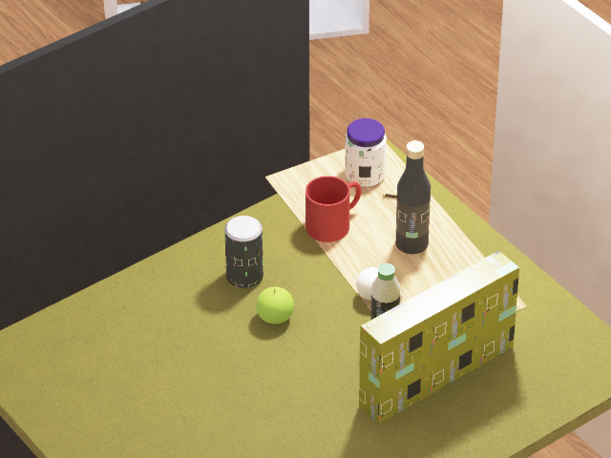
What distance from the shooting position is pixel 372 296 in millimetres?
4071

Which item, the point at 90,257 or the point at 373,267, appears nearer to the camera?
the point at 373,267

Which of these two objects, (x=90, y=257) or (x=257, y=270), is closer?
(x=257, y=270)

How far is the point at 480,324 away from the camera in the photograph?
3.99m

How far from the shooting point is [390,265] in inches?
159.34

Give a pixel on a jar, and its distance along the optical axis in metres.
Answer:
[366, 152], 4.340 metres

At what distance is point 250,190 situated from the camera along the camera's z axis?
4.77 metres

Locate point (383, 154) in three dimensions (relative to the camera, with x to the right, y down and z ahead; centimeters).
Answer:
(14.4, -13.8, 436.7)

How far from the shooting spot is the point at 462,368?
4035mm

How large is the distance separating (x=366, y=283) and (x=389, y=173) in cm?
35.6

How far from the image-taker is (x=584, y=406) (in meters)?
4.00

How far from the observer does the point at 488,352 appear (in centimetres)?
405.7

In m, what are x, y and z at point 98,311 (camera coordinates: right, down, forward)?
(-0.364, 0.145, 4.168)

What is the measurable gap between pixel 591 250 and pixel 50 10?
196.3cm

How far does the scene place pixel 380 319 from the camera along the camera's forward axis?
3.88 m

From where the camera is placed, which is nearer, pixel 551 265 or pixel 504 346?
pixel 504 346

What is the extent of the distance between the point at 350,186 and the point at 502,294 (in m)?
0.44

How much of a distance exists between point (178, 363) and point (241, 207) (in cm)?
76.6
